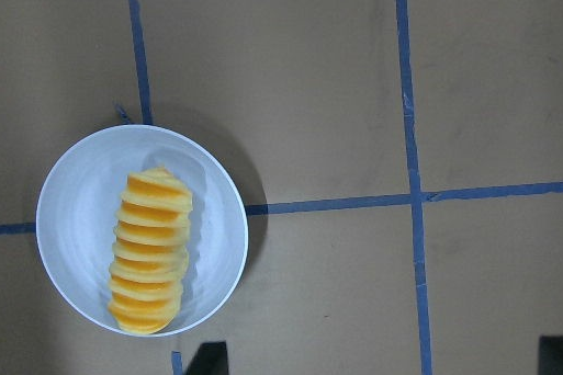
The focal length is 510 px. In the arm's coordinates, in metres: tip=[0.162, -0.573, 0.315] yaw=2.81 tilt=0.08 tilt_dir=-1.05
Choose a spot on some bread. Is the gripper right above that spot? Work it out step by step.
Bread: at (149, 248)
Going straight down, the gripper lands at: (377, 208)
Gap right in the image ~ -0.201 m
Gap up in the image ~ -0.027 m
Image right, in the arm's axes = (cos(yaw), sin(yaw)) = (cos(2.81), sin(2.81)) = (-0.946, 0.326)
Image up, in the arm's axes = (-sin(yaw), cos(yaw)) = (-0.326, -0.946)
Move = gap right * image right + gap up * image up = -0.201 * (-0.946, 0.326) + (-0.027) * (-0.326, -0.946) = (0.199, -0.040) m
New position = tip + move = (0.162, -0.573) + (0.199, -0.040) = (0.361, -0.613) m
Length of the move = sqrt(0.199**2 + (-0.040)**2) = 0.203 m
Lined up (within 0.02 m)? 0.203 >= 0.02, so no
